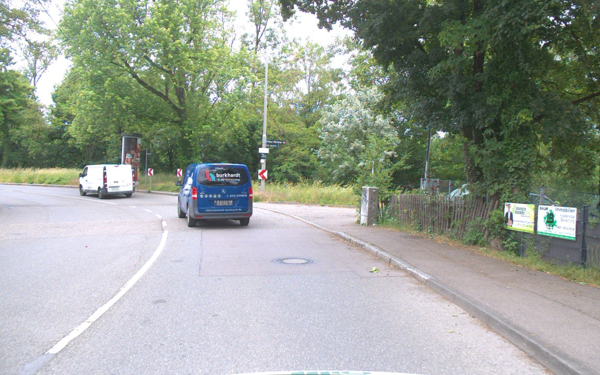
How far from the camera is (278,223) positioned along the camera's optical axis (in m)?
16.1

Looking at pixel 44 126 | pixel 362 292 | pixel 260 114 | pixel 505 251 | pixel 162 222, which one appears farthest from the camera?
pixel 44 126

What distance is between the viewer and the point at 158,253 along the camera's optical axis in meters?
9.85

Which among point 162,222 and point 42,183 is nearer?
point 162,222

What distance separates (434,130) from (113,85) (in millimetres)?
29303

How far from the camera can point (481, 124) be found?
40.3 ft

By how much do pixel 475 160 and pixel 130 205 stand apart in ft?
59.8

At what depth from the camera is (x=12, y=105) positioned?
2173 inches

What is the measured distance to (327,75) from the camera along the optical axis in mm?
39076

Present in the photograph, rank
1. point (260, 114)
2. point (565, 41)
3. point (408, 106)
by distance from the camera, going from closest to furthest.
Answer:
point (565, 41), point (408, 106), point (260, 114)

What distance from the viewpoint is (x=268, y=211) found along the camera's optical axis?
20080mm

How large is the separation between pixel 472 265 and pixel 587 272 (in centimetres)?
161

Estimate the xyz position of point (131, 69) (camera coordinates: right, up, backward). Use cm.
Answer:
(-1148, 720, -3329)

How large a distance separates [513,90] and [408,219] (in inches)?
195

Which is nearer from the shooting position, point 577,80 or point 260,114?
point 577,80

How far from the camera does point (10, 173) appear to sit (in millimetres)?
49417

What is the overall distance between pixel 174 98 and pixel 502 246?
109 ft

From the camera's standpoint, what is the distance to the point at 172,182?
35.4 m

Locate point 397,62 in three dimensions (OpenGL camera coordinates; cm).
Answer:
(236, 295, -1287)

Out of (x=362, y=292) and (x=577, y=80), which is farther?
(x=577, y=80)

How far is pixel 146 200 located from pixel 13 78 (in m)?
38.3

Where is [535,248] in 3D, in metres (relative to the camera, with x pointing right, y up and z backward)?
(4.11, -1.09, -8.99)

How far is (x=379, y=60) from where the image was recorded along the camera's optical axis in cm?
1303
